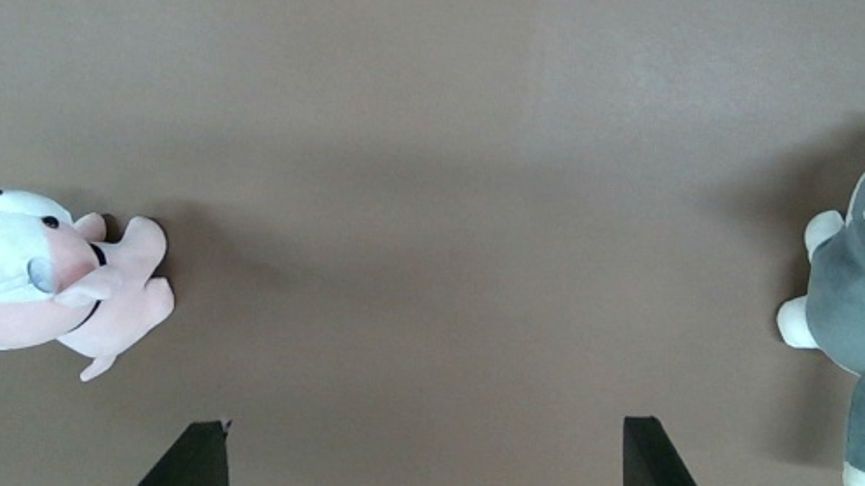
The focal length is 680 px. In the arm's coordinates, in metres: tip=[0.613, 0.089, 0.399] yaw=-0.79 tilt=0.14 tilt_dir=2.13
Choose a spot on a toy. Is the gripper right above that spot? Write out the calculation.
Toy: pixel (20, 277)
Spot straight below the gripper: (517, 215)
Error right in the image ~ -0.324 m
Error up in the image ~ -0.023 m
Image right, in the arm's axes = (cos(yaw), sin(yaw)) = (cos(-0.79), sin(-0.79)) = (0.704, -0.710)
Image up, in the arm's axes = (-sin(yaw), cos(yaw)) = (0.710, 0.704)
Move = error right * image right + error up * image up = -0.324 * (0.704, -0.710) + (-0.023) * (0.710, 0.704) = (-0.244, 0.214) m
Goal = tip + move = (0.613, 0.089) + (-0.244, 0.214) = (0.369, 0.303) m
Distance to move = sqrt((-0.244)**2 + 0.214**2) = 0.325 m
Lined up (within 0.02 m)? 0.325 >= 0.02, so no
